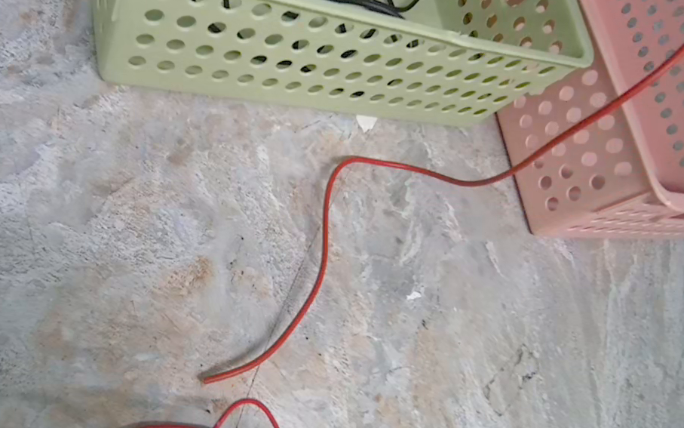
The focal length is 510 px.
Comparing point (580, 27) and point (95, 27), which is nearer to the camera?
point (95, 27)

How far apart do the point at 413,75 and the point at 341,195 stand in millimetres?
74

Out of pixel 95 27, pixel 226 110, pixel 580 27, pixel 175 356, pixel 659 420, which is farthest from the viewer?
pixel 659 420

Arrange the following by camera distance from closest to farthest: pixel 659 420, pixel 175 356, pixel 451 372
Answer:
pixel 175 356 → pixel 451 372 → pixel 659 420

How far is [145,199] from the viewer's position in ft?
0.793

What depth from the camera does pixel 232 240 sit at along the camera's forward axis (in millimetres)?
262

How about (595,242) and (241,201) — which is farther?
(595,242)

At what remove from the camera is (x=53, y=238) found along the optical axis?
20.8cm

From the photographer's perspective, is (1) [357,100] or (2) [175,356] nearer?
(2) [175,356]

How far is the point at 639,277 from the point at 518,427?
0.637 feet

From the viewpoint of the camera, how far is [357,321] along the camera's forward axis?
290 millimetres

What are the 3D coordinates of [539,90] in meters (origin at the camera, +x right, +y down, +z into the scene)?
(0.120, -0.072, 0.377)

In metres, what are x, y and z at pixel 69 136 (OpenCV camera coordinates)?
(-0.133, -0.036, 0.230)

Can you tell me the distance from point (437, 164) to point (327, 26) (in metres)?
0.150

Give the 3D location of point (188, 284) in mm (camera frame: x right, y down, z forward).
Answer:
(-76, 33, 239)

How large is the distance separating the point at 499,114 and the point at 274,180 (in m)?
0.208

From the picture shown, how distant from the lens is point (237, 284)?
0.255 m

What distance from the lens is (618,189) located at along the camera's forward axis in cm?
36.0

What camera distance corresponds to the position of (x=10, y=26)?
0.761 feet

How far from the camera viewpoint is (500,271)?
37.4cm

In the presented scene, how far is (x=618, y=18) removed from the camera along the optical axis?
0.583 meters

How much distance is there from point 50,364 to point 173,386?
0.056m

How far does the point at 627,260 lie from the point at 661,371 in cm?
8.1
